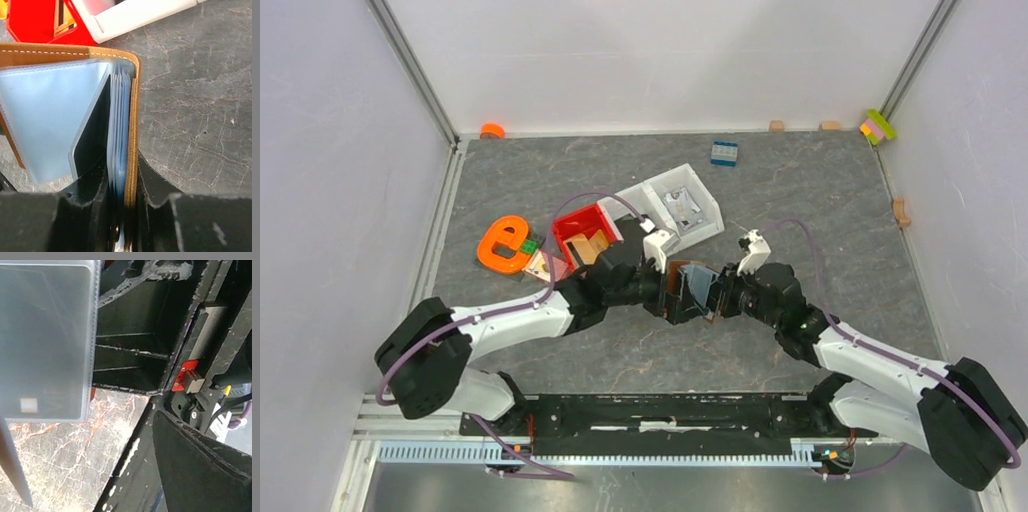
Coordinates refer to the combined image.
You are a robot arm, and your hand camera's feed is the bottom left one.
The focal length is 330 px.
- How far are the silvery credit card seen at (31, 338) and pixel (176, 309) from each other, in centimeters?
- ~6.1 cm
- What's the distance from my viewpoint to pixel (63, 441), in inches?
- ~11.3 in
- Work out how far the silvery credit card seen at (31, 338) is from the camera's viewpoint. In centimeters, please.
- ~11.8 cm
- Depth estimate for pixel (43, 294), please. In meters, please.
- ~0.106 m
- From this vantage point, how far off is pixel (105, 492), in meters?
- ~0.315 m
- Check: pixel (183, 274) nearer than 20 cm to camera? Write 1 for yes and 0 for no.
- 1
